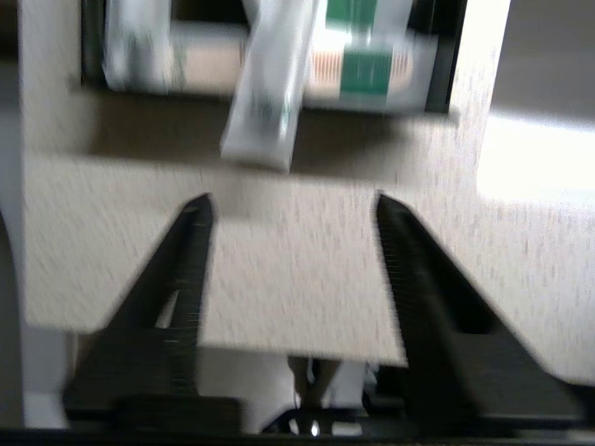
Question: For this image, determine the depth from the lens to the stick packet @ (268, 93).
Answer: Maybe 22.2 centimetres.

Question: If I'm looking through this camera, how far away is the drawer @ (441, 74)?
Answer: I'd estimate 23.2 centimetres.

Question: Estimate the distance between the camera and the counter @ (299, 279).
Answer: Looks like 29.2 centimetres.

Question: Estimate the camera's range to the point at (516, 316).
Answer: 30.6 centimetres from the camera.

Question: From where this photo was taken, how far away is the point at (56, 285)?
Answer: 28.5 centimetres from the camera.

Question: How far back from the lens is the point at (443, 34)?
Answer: 23.5 centimetres or so.

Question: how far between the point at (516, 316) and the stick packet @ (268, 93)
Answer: Straight line: 23.8 centimetres.

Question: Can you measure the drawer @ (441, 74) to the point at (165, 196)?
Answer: 18.9 centimetres

